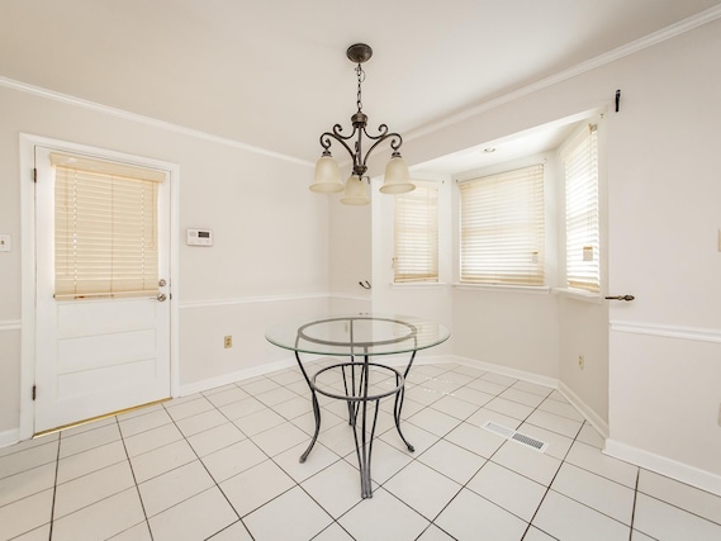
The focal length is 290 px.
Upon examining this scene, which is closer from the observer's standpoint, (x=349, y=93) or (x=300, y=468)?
(x=300, y=468)

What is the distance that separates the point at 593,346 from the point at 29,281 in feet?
13.7

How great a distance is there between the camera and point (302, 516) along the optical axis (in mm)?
1420

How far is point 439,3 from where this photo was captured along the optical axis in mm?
1467

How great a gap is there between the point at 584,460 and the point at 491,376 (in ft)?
4.45

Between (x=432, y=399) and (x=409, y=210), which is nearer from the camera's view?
(x=432, y=399)

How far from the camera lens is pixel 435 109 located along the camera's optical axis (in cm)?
250

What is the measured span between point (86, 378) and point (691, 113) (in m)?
4.44

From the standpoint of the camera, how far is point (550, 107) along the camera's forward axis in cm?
208

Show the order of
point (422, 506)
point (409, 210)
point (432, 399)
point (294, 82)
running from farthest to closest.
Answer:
point (409, 210), point (432, 399), point (294, 82), point (422, 506)

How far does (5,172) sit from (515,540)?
377cm

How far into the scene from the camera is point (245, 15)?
1560 mm

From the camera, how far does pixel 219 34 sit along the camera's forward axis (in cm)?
169

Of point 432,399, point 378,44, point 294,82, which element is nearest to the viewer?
point 378,44

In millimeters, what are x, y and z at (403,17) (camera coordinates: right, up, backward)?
(234, 1350, -1549)

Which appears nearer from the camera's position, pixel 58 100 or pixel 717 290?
pixel 717 290

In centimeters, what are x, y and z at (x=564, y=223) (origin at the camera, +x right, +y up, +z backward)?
(191, 43, -268)

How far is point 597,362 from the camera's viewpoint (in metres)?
2.11

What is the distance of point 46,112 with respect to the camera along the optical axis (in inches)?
87.2

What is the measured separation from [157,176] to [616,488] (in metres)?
3.96

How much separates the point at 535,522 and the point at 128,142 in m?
3.81

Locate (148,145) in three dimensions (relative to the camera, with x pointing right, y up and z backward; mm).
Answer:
(-1883, 1119, -2637)

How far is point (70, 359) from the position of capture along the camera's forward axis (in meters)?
2.31
